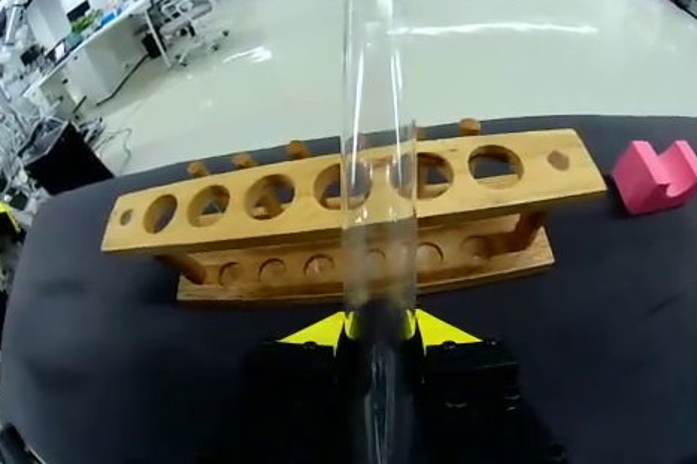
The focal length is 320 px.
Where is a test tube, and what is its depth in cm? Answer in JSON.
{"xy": [376, 188], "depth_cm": 9.3}
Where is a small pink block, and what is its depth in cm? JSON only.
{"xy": [652, 181], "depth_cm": 16.0}
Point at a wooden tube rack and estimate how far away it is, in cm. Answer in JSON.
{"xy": [254, 232], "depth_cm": 10.9}
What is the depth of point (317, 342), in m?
0.09
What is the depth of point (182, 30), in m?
2.23
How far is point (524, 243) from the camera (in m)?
0.17
